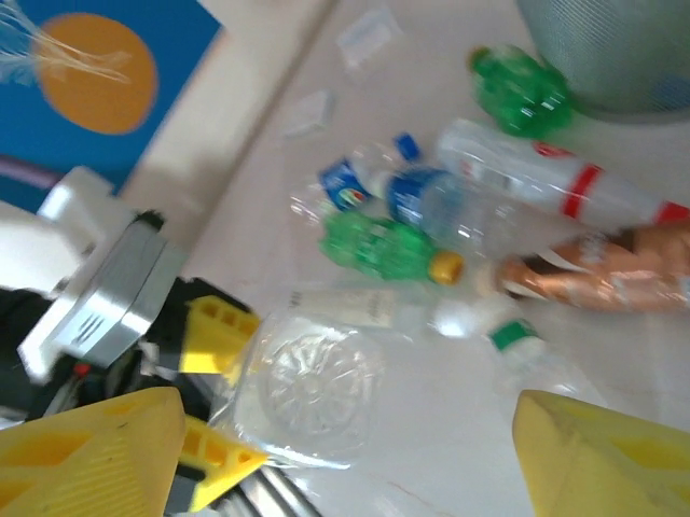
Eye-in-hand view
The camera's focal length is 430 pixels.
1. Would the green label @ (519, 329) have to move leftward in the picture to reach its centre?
yes
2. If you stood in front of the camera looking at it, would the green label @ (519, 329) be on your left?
yes
